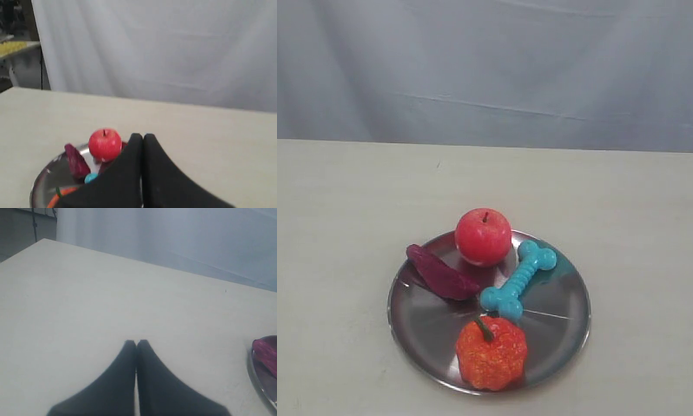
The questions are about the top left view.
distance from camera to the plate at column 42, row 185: 470 mm
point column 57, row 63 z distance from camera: 1154 mm
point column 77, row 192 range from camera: 60 mm
